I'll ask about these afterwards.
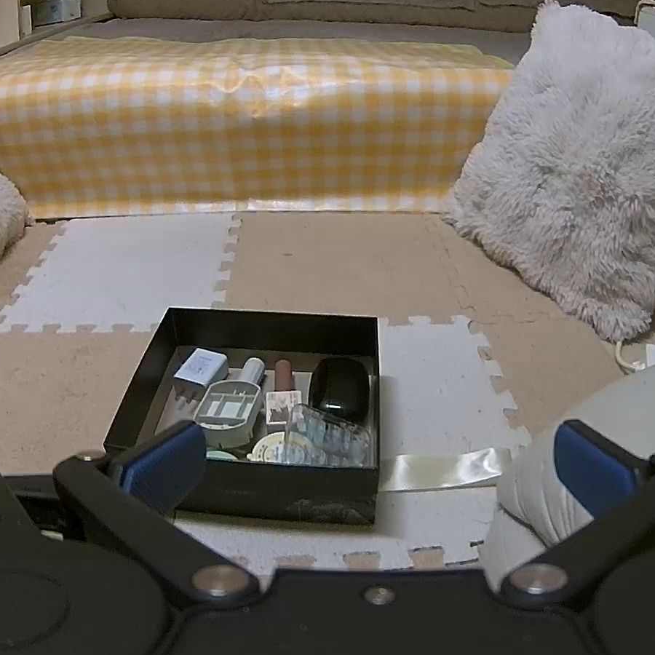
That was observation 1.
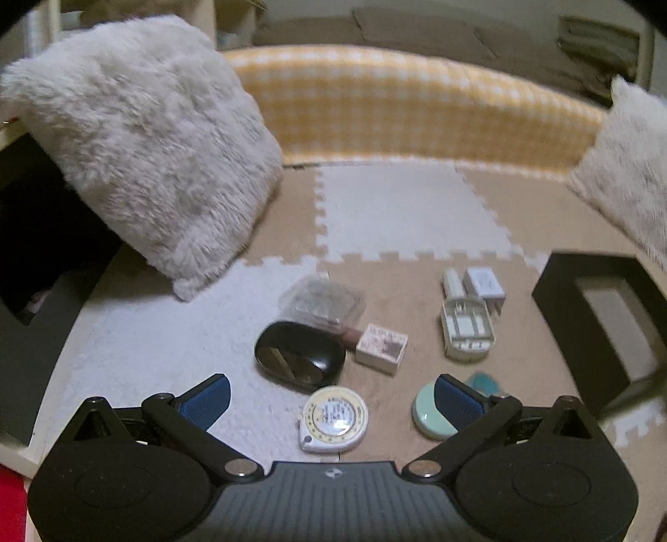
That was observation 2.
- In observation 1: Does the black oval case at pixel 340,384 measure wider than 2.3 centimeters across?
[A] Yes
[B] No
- [A] Yes
